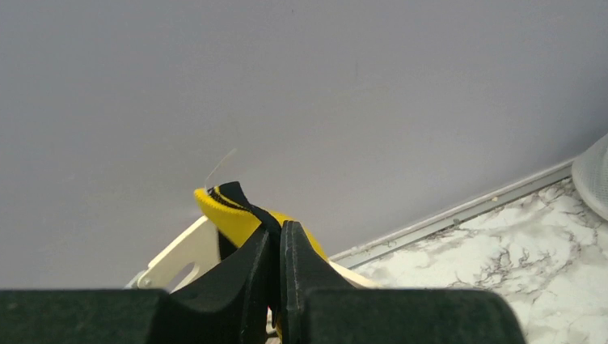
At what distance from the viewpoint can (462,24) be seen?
403mm

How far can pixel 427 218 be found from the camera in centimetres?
61.7

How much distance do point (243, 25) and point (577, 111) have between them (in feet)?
1.865

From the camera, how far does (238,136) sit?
392 millimetres

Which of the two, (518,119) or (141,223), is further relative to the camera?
(518,119)

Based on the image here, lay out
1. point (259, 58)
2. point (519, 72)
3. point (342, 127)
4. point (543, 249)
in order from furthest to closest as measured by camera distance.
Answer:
point (543, 249) → point (519, 72) → point (342, 127) → point (259, 58)

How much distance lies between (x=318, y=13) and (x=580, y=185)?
1.679 ft

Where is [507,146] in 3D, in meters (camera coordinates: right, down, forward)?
(0.330, -0.042, 0.576)

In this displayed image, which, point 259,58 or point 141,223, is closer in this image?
point 259,58

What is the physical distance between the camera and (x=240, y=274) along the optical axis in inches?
3.39

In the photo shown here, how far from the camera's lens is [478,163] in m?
0.578

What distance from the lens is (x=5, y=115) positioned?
296 mm

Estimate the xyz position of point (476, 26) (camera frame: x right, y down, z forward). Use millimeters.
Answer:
(198, -167, 411)

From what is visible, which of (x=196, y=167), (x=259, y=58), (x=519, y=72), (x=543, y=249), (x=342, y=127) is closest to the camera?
(x=259, y=58)

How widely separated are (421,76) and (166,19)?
29.0 centimetres

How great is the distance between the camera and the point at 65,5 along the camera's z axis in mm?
266

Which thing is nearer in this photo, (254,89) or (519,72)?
(254,89)

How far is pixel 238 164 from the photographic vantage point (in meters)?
0.414

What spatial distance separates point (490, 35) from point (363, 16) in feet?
0.578

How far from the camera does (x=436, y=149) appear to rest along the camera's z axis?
0.520 meters

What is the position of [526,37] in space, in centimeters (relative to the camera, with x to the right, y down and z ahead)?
(27.8, -16.8, 44.8)

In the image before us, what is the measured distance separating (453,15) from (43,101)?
41.8cm

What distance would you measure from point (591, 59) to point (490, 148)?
0.177 meters
